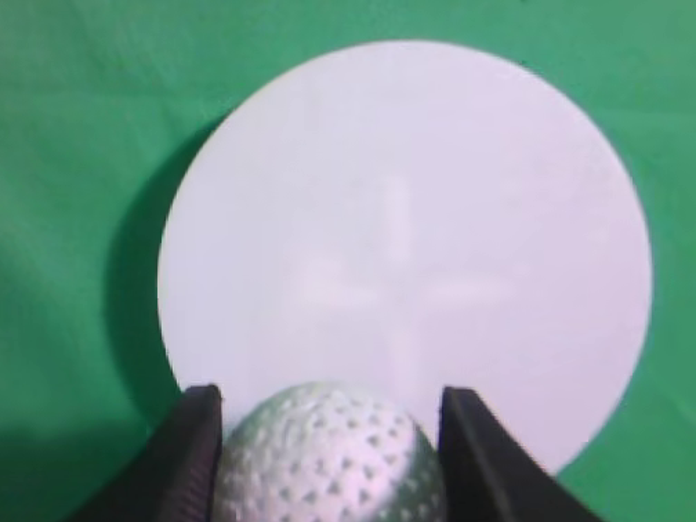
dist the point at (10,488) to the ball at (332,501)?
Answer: ~13.1 cm.
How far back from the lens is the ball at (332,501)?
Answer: ~9.9 cm.
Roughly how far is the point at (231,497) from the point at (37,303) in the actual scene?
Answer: ~10.5 cm.
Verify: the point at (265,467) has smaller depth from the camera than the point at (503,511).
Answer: No.
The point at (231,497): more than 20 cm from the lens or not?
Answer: No.
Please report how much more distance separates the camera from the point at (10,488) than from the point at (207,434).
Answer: ~9.0 cm.
